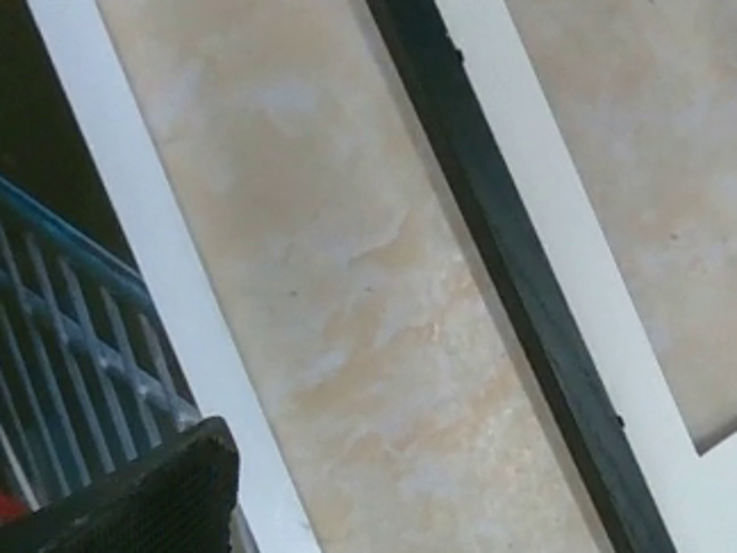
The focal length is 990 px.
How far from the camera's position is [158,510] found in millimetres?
119

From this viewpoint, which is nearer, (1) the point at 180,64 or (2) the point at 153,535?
(2) the point at 153,535

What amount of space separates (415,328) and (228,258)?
61mm

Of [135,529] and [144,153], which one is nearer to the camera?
[135,529]

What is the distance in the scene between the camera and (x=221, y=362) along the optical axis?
0.294 m

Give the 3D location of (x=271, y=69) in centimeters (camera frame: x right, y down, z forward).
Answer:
(-2.7, -6.1, 30.4)

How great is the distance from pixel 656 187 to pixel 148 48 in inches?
6.77

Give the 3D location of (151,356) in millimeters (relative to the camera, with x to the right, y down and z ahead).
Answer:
(-60, 23, 289)

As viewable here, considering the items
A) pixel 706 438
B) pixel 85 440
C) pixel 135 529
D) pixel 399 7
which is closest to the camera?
pixel 135 529

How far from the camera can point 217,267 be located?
0.974 ft

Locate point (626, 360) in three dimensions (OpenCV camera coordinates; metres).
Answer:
(0.089, 0.029, 0.329)

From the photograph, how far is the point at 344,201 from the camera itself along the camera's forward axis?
0.308 metres

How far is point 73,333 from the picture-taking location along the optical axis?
28.4 centimetres

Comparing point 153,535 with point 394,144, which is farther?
point 394,144

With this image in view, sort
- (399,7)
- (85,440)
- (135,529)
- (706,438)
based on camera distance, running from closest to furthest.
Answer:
(135,529) → (85,440) → (399,7) → (706,438)

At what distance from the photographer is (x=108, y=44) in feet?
0.951

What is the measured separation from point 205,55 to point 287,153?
36 millimetres

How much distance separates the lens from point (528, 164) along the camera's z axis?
323 mm

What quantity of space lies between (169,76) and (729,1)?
0.202 meters

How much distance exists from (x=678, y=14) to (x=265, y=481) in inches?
8.50

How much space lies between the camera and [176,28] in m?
0.297

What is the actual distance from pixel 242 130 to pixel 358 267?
53 millimetres

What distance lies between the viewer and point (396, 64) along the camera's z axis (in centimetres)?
31.4
